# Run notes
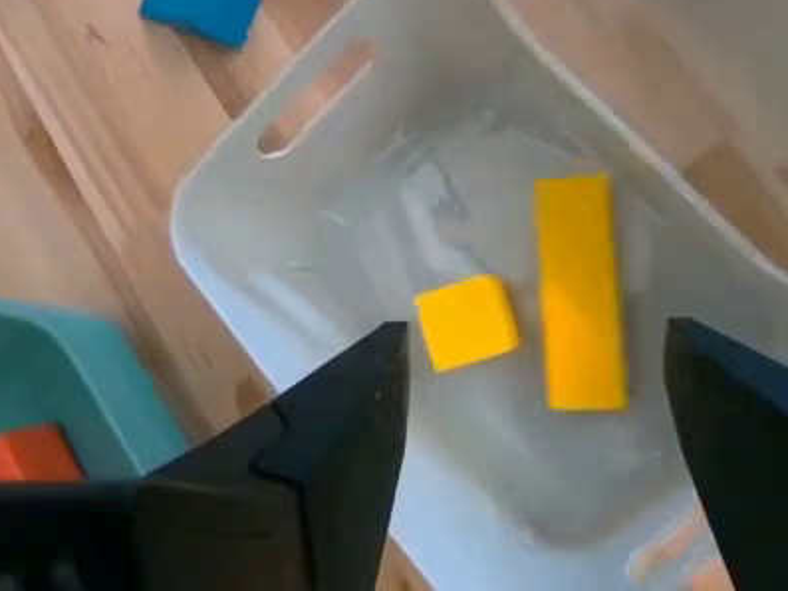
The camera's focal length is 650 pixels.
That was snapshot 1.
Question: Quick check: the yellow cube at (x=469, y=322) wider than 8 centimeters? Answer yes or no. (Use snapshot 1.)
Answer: No.

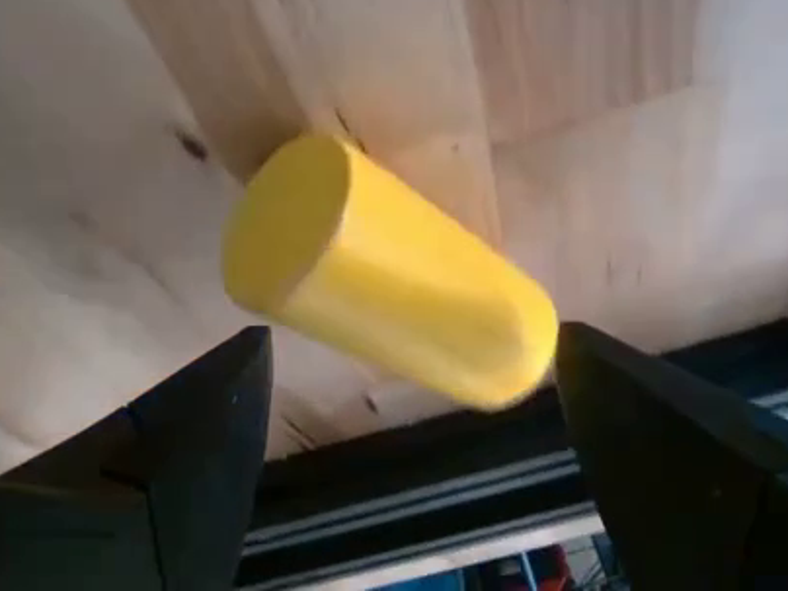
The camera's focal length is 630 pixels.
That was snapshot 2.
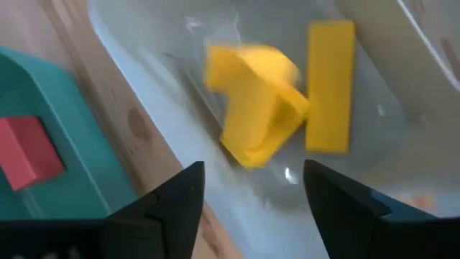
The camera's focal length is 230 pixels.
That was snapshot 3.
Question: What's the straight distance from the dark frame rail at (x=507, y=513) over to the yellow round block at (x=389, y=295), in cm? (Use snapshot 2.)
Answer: 13 centimeters.

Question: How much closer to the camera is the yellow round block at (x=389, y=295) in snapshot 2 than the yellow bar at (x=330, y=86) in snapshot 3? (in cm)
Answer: 6 centimeters.

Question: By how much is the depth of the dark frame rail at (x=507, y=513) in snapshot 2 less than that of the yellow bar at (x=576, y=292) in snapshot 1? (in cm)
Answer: 6 centimeters.

